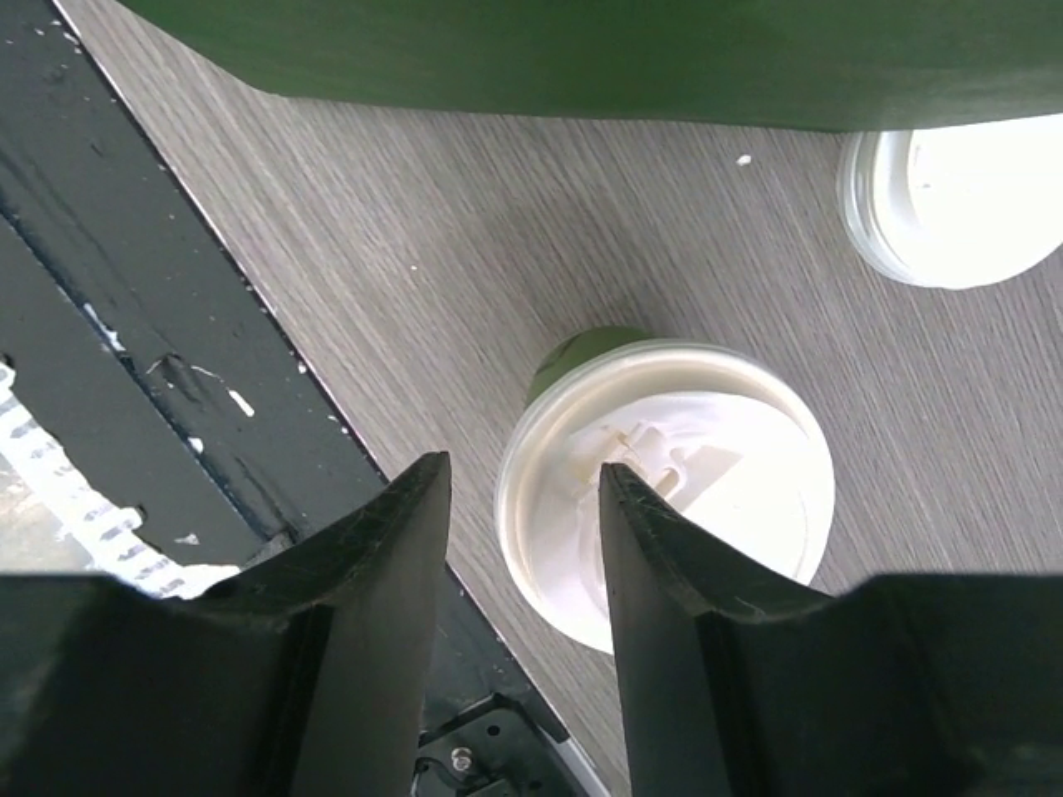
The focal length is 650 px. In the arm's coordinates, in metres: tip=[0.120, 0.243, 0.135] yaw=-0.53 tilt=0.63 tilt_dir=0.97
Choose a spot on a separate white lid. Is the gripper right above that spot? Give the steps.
Separate white lid: at (950, 206)
Where the gripper would land: (520, 462)
Offset right in the picture: about 0.157 m
Offset up in the picture: about 0.065 m
Picture right, in the arm's axes = (cos(yaw), sin(yaw)) = (cos(-0.53), sin(-0.53)) = (0.863, -0.506)
Picture up, in the arm's axes = (-sin(yaw), cos(yaw)) = (0.506, 0.863)
Move = offset right * picture right + offset up * picture up = 0.157 * (0.863, -0.506) + 0.065 * (0.506, 0.863) = (0.168, -0.023) m
Target = tip + move = (0.120, 0.243) + (0.168, -0.023) = (0.288, 0.220) m
Distance to move = sqrt(0.168^2 + (-0.023)^2) = 0.170 m
Lined up (within 0.02 m)? 0.170 >= 0.02, so no
